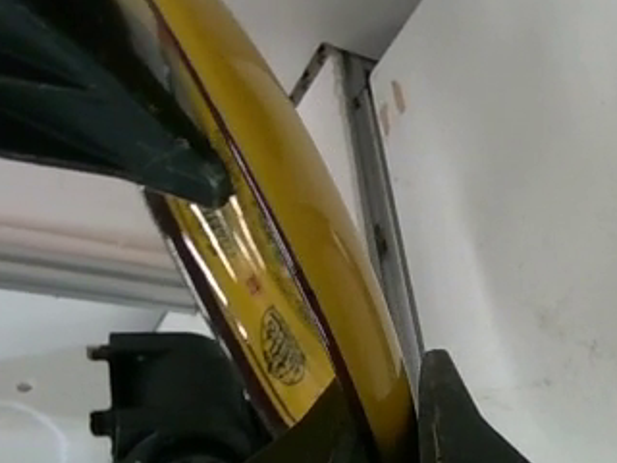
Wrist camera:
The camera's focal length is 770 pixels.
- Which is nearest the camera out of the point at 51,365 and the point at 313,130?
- the point at 51,365
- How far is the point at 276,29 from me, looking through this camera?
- 61.0 cm
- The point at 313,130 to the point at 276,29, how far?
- 8.4 cm
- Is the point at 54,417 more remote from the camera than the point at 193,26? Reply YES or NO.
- YES
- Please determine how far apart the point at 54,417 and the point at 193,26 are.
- 29.8 cm
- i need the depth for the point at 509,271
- 35.2 cm
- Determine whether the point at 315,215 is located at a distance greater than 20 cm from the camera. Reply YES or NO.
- NO
